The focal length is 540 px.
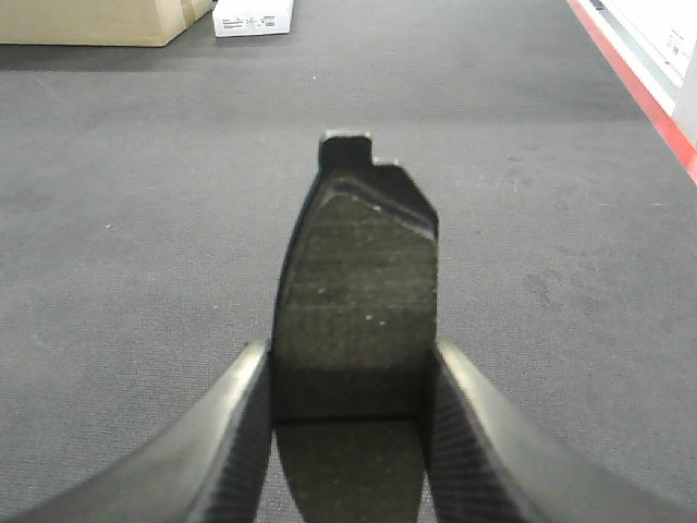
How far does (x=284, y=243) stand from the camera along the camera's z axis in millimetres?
512

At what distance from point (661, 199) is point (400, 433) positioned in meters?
0.52

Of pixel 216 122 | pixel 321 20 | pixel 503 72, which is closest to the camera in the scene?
pixel 216 122

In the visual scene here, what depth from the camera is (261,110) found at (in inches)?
29.50

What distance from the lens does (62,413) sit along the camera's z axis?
0.38 m

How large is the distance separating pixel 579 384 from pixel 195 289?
1.029 feet

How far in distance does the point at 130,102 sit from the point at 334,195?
76.8cm

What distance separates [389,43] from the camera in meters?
0.93

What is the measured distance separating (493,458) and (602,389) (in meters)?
0.34

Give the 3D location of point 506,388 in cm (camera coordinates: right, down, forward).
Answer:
(11.0, 10.1, 37.4)

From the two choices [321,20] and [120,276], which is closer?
[120,276]

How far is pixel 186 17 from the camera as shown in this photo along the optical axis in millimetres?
1028

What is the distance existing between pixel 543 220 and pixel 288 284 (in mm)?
453

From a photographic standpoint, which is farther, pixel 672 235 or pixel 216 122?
pixel 216 122

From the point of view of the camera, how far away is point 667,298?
43.3 cm

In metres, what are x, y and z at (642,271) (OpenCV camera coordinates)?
(0.249, 0.024, 0.458)

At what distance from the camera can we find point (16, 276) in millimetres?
494

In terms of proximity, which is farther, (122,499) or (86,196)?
(86,196)

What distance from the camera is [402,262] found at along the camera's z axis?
0.12 meters

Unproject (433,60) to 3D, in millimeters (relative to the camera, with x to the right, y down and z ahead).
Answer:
(137, -293, 860)

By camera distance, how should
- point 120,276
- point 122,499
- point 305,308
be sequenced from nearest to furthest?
point 122,499, point 305,308, point 120,276

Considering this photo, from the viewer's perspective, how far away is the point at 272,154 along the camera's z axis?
2.133 feet

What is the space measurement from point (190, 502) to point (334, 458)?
63 millimetres
